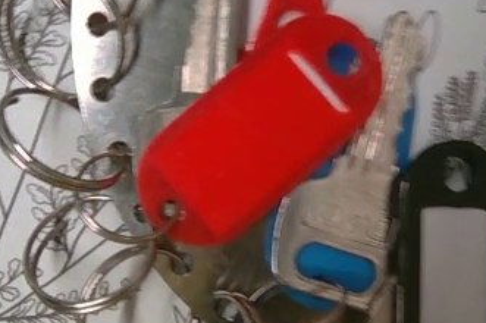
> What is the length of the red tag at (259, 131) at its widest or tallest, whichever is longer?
~4.9 centimeters.
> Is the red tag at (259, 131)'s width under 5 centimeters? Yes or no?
Yes.
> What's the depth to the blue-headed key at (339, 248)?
~10.0 centimeters.
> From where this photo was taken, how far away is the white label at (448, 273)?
~10.0 centimeters.
